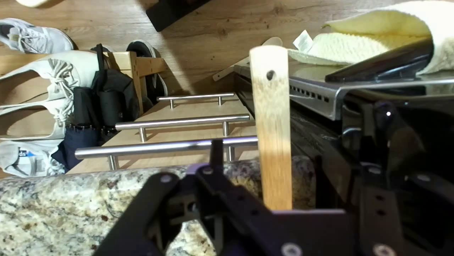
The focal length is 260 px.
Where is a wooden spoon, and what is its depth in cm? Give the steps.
Location: (274, 135)
Opposite edges: (256, 128), (290, 126)
Size in pixels = √((290 − 256)² + (128 − 126)²) = 34 px
Physical size ≈ 2.4 cm
Depth = focal length × physical size / size in pixels = 260 × 2.4 / 34 = 18.4 cm
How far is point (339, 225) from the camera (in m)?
0.09
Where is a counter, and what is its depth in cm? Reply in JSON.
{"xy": [67, 208], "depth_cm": 19.5}
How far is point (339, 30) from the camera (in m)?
0.41
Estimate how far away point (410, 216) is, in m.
0.12
